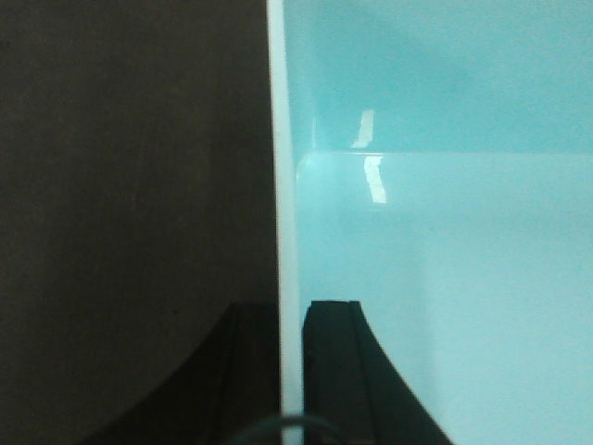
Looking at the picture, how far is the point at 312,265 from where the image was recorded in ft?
0.693

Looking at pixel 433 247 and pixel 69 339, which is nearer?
pixel 433 247

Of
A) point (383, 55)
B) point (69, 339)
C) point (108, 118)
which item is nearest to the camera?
point (383, 55)

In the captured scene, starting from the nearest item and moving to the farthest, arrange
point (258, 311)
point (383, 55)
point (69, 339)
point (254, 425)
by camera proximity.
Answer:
point (254, 425)
point (258, 311)
point (383, 55)
point (69, 339)

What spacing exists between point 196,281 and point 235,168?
8.8 cm

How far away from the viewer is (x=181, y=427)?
69mm

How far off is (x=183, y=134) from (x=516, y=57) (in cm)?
22.6

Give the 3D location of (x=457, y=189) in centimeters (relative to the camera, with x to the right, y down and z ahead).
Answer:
(8.1, -0.7, 21.6)

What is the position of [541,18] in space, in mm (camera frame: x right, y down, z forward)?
(104, -75, 186)

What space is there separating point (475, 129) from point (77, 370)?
0.827 ft

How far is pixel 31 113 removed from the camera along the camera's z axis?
34.8cm

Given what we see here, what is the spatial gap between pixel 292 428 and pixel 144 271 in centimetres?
23.5

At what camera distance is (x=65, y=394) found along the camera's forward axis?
0.263 meters

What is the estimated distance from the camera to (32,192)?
316 millimetres

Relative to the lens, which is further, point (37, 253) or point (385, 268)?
point (37, 253)

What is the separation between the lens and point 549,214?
21.2 centimetres

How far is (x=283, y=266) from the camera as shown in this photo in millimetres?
98

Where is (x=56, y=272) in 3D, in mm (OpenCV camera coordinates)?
(-144, 43, 292)

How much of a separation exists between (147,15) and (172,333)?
275 millimetres

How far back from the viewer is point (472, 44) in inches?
7.55

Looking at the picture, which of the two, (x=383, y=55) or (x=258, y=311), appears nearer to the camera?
(x=258, y=311)

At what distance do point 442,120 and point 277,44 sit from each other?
11.2cm

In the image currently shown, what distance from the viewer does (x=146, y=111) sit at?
1.139 ft
